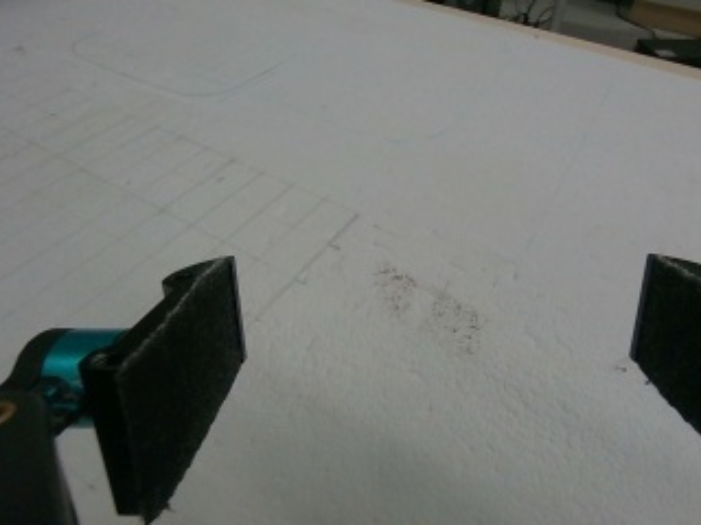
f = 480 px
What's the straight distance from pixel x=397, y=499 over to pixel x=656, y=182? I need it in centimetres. The straight-line distance between pixel x=397, y=499 and pixel x=656, y=182 is 21.1 centimetres.
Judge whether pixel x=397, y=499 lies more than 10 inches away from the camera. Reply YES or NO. NO
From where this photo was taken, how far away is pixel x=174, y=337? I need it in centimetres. The camera sees pixel x=174, y=337 at a depth of 7.7 centimetres.
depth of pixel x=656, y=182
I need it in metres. From the viewpoint of this photo, pixel x=656, y=182 is 0.238 metres away.
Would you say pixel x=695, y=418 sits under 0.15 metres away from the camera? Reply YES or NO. YES
